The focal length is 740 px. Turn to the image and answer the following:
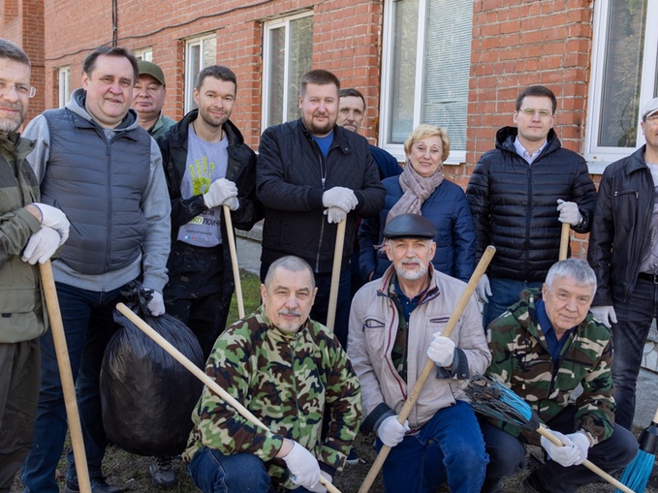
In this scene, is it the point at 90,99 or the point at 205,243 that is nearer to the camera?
the point at 90,99

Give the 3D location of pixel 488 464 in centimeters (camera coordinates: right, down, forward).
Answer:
(71, 97, 329)

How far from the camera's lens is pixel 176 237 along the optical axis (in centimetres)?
381

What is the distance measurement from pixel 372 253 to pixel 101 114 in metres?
1.73

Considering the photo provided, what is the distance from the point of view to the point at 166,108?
11332 millimetres

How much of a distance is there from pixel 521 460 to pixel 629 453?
492 millimetres

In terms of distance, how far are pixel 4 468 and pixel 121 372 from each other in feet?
1.88

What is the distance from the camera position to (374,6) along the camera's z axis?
7.06 meters

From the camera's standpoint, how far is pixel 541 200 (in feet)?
13.1

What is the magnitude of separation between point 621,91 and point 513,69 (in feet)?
2.74

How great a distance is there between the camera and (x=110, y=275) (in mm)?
3153

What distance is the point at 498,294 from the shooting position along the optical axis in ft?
13.6

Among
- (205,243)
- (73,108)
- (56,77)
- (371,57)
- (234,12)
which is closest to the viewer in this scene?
(73,108)

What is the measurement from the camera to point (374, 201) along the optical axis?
393 cm

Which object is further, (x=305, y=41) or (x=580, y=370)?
(x=305, y=41)

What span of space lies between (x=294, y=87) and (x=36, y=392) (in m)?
6.35

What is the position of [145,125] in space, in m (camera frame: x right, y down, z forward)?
(-1.17, -0.77, 4.67)

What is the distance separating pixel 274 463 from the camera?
290cm

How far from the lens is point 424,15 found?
6.65m

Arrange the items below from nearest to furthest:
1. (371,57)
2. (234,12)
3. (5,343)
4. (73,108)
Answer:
1. (5,343)
2. (73,108)
3. (371,57)
4. (234,12)

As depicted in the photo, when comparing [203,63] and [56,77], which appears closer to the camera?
[203,63]

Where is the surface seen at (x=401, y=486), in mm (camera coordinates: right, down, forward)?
(331, 1096, 3365)

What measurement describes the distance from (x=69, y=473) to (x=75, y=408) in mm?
781
